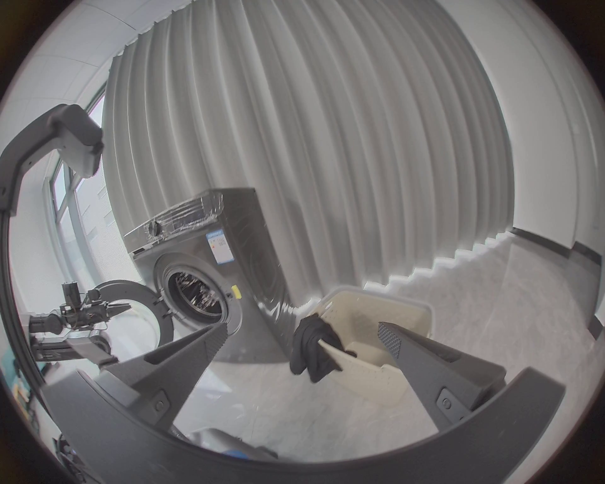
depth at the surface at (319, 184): 901 millimeters
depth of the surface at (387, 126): 727 millimeters
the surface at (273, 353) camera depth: 664 millimeters
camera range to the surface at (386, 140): 753 millimeters
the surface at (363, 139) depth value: 739 millimeters
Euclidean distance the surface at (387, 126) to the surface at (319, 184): 517 millimeters
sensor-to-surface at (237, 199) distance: 604 millimeters
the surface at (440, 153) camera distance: 748 millimeters
